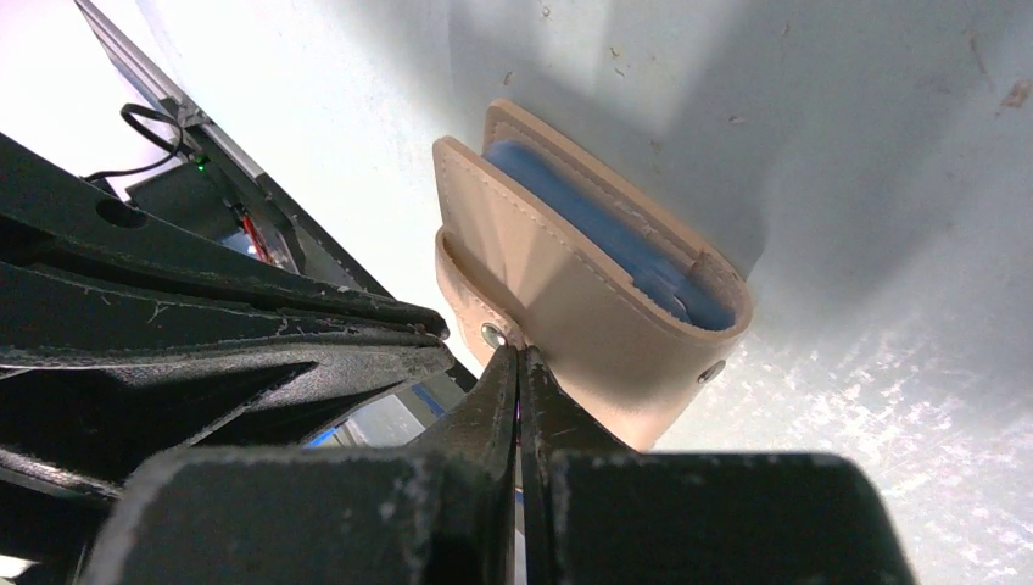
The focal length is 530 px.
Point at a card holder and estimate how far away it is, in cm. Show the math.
Pixel: (536, 289)
Edge pixels: (437, 186), (705, 382)
Apparent size = √((705 − 437)² + (382 − 186)²) = 332 px
Physical size ≈ 7.9 cm
Distance = focal length × physical size ÷ apparent size = 530 × 7.9 ÷ 332 = 12.6 cm
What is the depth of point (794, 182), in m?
0.081
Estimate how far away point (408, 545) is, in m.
0.031
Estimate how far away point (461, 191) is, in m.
0.126
